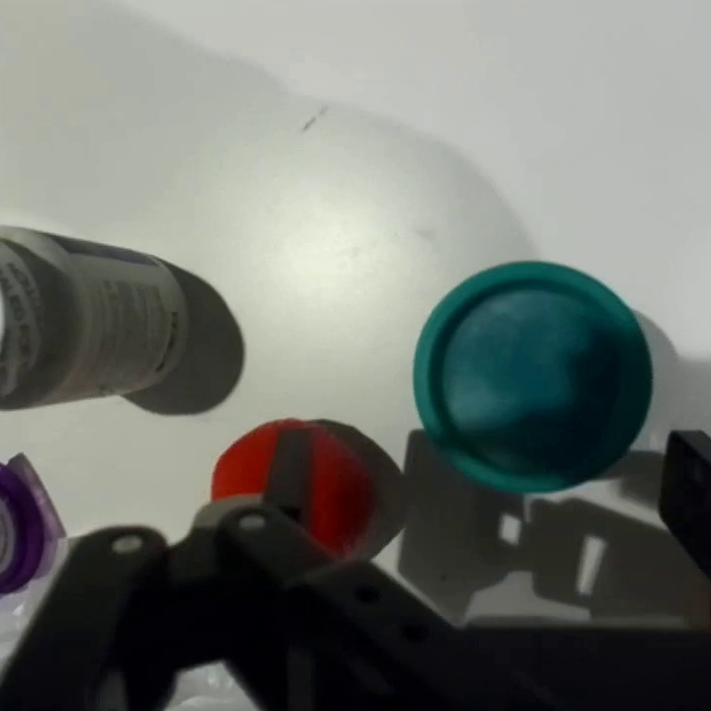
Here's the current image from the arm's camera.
Prompt: What gripper opening do I need for the teal-lidded cup?
Response: About 5.1 cm

Prompt: I'd like the distance from the camera to the teal-lidded cup.
Response: About 15.8 cm

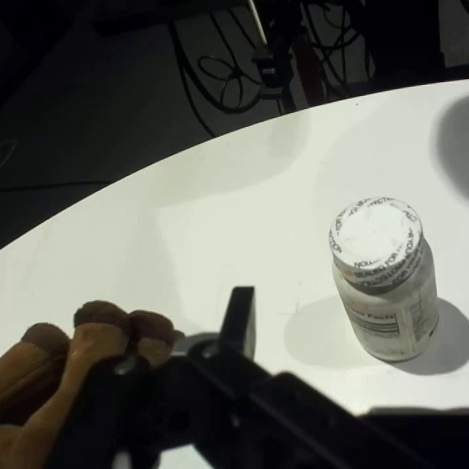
Prompt: What gripper opening do I need for the white bottle?
Response: About 4.4 cm

Prompt: I'd like the distance from the camera to the white bottle.
Response: About 20.6 cm

